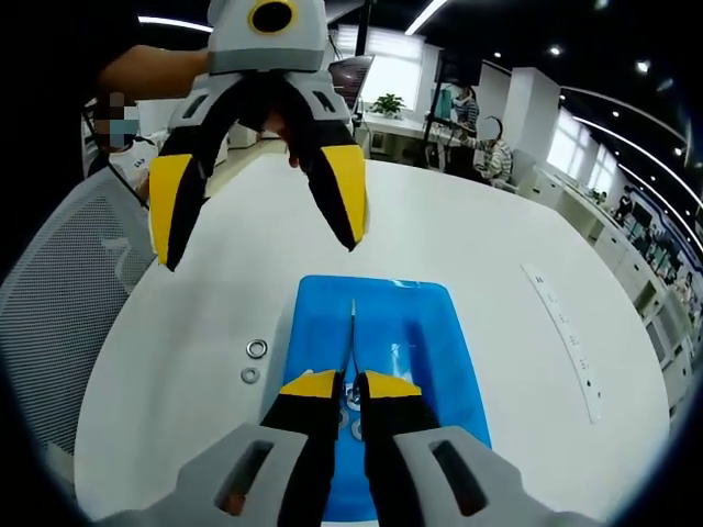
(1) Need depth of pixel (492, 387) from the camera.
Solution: 17.0 cm.
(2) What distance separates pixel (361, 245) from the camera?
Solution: 31.0 cm.
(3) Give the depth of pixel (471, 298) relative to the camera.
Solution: 25.7 cm.
